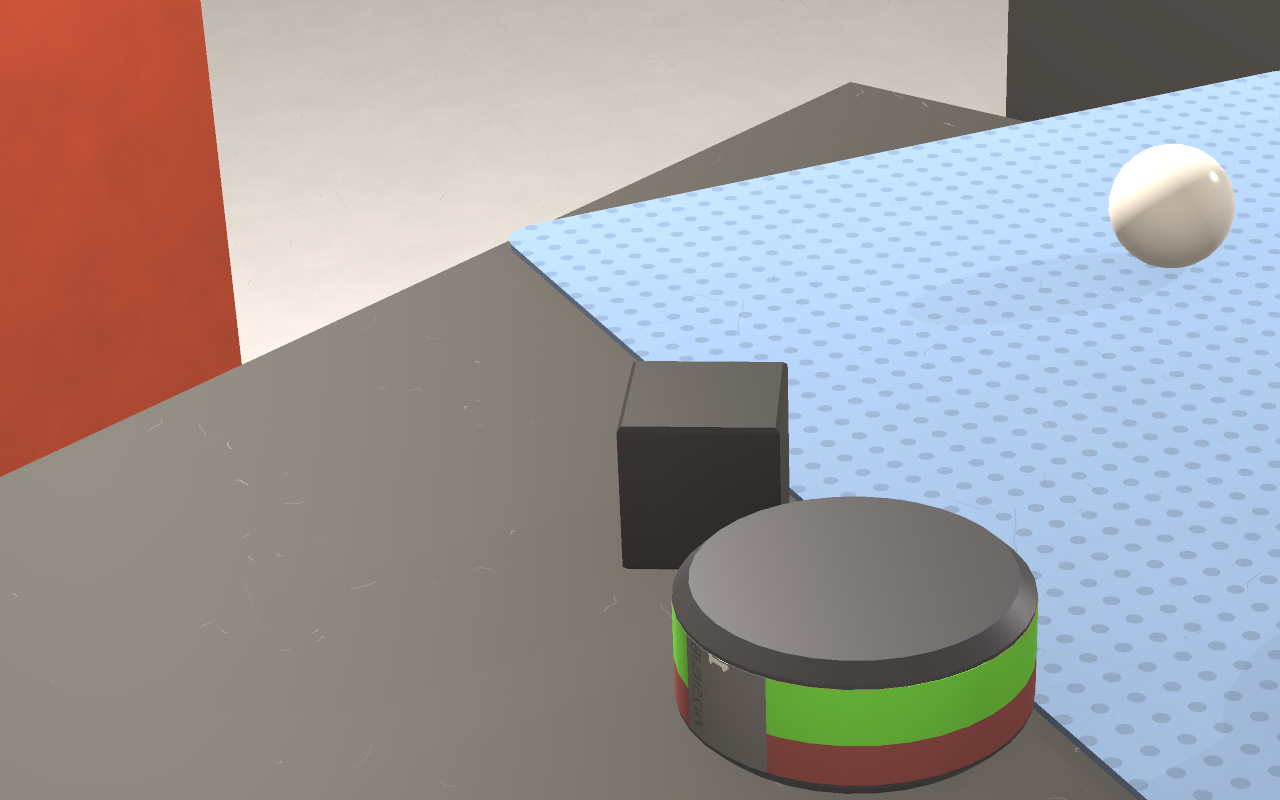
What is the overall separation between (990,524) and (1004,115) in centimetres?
263.4

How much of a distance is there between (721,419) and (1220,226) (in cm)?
23.5

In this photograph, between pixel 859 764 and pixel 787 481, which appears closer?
pixel 859 764

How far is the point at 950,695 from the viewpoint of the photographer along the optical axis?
1.930ft

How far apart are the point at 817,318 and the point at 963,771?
0.26m

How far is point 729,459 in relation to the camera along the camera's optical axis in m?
0.68

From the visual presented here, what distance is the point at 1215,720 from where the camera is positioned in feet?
2.04

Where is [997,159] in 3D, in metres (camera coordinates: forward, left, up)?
(0.954, -0.128, 0.086)

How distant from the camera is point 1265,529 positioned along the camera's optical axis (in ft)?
2.30

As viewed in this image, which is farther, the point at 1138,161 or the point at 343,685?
the point at 1138,161

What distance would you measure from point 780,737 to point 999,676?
0.05 meters

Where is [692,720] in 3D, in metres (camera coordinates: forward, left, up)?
(0.615, -0.012, -0.074)

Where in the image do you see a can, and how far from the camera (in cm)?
[855,644], 59.0 cm

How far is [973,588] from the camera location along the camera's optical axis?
611 mm

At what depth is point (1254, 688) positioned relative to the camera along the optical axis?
63.3cm

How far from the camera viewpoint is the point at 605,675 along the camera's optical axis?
2.143 feet

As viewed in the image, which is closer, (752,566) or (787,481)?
(752,566)

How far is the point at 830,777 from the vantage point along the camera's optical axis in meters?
0.59
